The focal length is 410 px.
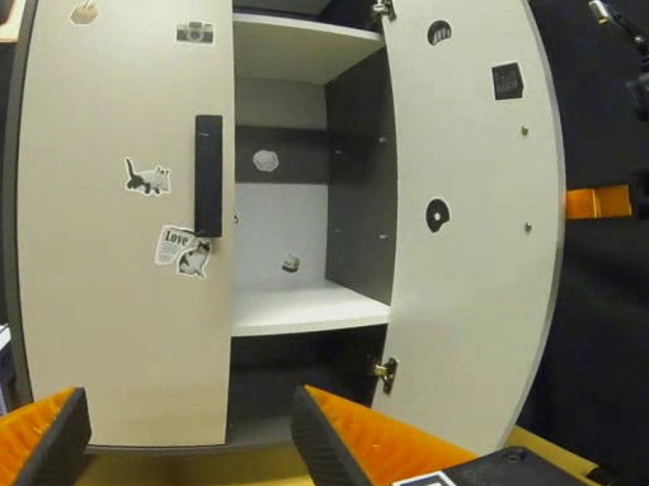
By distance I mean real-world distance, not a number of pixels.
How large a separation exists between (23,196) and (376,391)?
0.57 meters

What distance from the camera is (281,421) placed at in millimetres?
572

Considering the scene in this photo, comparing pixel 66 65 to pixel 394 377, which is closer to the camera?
pixel 66 65

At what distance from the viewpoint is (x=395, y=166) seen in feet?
1.91

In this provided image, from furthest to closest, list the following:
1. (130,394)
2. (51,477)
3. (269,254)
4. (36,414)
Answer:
(269,254)
(130,394)
(36,414)
(51,477)

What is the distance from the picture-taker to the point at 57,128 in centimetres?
35.1

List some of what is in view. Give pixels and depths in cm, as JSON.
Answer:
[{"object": "white shelves", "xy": [299, 308], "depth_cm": 60.2}, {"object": "shoe cabinet", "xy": [140, 185], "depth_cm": 40.2}]

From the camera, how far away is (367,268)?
0.68 m

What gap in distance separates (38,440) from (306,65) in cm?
71.4

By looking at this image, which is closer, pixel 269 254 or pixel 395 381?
pixel 395 381

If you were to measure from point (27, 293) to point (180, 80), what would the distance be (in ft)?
1.10

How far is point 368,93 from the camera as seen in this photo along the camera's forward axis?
62.5 cm

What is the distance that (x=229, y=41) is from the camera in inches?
16.68

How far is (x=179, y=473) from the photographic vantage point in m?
0.55

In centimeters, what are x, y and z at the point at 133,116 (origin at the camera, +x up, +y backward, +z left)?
(16.0, -38.8, 20.2)

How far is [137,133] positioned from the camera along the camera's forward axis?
1.288ft

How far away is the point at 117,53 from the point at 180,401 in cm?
49.2

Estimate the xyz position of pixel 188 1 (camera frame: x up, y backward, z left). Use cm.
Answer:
(33.7, -39.6, 14.2)
